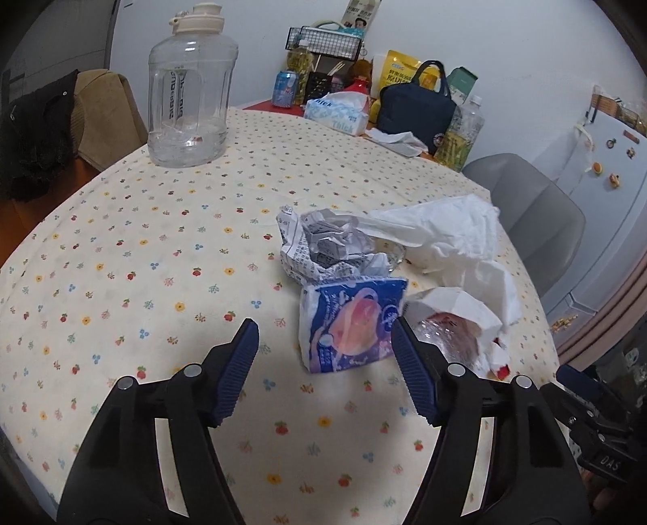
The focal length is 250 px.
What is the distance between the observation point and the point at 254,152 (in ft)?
1.11

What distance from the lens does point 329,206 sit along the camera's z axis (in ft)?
0.91

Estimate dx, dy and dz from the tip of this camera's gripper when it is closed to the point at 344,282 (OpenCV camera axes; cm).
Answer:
(1.2, -2.2, 0.8)

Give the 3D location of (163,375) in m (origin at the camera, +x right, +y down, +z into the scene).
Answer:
(-0.093, 0.069, 0.112)

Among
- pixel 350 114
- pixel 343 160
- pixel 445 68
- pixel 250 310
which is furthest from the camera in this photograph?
pixel 445 68

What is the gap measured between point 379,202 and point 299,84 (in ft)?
1.94

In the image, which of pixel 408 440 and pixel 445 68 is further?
pixel 445 68

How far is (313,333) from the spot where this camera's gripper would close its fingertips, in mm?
9

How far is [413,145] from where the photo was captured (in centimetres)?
60.7

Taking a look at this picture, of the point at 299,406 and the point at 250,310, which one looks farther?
the point at 250,310

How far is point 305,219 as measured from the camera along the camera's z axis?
147 millimetres

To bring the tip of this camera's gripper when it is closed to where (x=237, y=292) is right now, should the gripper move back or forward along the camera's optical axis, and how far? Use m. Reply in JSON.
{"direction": "forward", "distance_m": 0.039}

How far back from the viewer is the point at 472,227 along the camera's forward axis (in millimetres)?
173

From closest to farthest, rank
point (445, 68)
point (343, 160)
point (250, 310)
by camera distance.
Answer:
point (250, 310) → point (343, 160) → point (445, 68)

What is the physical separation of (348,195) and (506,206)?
635 millimetres

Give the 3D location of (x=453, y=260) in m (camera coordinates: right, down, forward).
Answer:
(0.105, 0.002, 0.183)

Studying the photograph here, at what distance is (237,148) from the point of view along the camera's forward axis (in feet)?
1.11

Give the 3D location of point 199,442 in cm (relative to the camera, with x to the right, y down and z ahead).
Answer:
(-3.0, 4.4, 4.2)

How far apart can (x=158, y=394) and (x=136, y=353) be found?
0.275 feet

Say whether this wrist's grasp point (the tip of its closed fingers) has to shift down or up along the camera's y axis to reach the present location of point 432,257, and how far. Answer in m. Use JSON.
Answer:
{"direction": "up", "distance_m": 0.036}

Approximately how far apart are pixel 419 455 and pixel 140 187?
0.36m

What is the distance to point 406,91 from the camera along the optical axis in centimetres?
54.2

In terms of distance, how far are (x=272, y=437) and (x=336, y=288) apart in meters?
0.09

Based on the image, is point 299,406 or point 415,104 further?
point 415,104

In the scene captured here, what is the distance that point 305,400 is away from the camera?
128 millimetres

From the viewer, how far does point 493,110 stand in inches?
28.67

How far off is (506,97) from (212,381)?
1.24m
